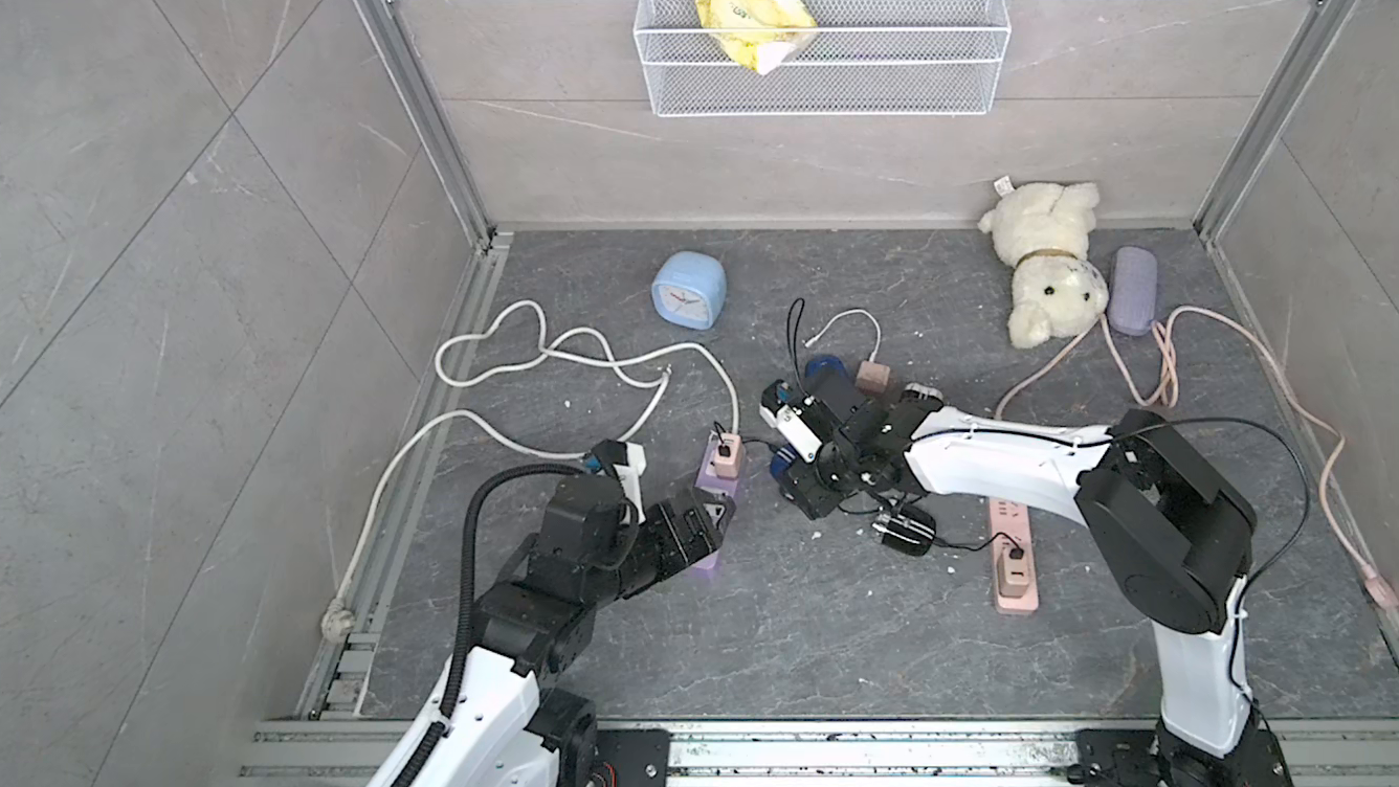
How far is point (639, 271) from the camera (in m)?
1.18
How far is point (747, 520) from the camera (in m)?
0.92
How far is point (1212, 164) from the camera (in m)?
1.19
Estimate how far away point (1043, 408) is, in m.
1.02
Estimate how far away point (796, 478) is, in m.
0.82
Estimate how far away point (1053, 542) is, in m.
0.91
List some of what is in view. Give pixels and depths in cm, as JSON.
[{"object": "pink power cord", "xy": [1381, 587], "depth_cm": 89.2}, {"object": "white teddy bear", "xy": [1059, 288], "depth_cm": 104.8}, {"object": "lavender oval case", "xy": [1132, 302], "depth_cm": 109.6}]
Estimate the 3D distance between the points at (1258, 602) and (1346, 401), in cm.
30.9
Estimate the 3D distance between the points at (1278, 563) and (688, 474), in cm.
71.0
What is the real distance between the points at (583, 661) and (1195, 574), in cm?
62.7
